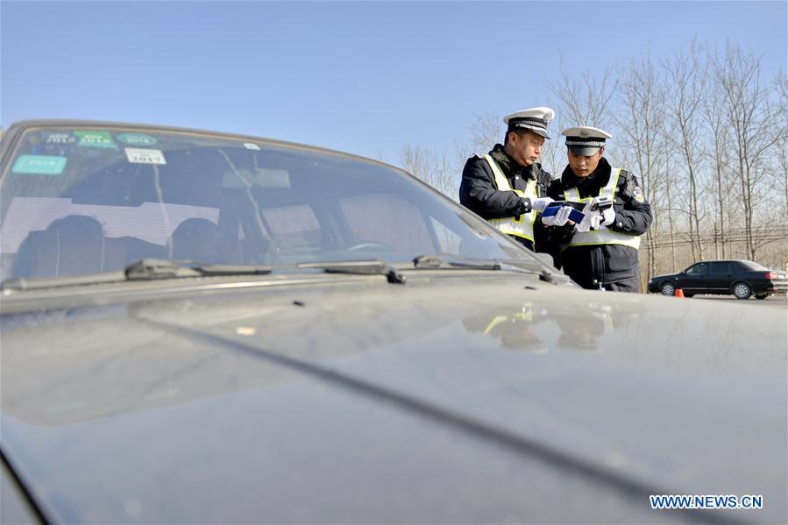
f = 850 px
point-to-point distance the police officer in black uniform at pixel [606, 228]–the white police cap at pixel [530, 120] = 69cm.
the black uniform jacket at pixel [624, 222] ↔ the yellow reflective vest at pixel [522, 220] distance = 52cm.
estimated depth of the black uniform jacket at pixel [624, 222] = 440cm.
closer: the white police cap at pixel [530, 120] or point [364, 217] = Point [364, 217].
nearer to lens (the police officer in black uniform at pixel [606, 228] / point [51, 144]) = Point [51, 144].
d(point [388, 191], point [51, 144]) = 113cm.
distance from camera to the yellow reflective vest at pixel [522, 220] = 449cm.
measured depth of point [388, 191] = 304cm.
